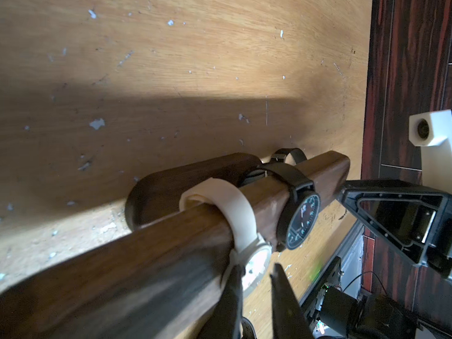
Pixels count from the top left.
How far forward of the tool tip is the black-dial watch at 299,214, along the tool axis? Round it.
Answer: Around 0.04 m.
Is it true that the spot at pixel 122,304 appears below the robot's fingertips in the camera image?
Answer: Yes.
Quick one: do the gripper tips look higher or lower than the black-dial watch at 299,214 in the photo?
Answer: Lower.
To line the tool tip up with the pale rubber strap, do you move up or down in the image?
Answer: Up.
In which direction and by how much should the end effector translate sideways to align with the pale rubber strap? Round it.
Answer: Left: 0.01 m.
